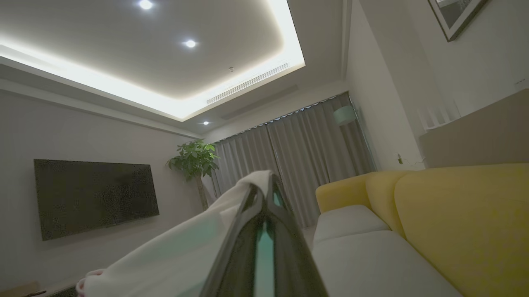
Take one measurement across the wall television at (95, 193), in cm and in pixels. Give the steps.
Real size ≈ 70.3 cm
Opposite edges: (92, 162), (100, 228)
Apparent size = √((100 - 92)² + (228 - 162)²) = 66 px
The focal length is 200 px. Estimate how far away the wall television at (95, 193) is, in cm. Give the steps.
Depth = focal length × real size / apparent size = 200 × 70.3 / 66 = 213.0 cm
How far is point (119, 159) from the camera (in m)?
2.513
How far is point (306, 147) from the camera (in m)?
3.621
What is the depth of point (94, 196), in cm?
206.3
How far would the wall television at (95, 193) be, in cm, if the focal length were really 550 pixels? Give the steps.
Depth = focal length × real size / apparent size = 550 × 70.3 / 66 = 585.8 cm
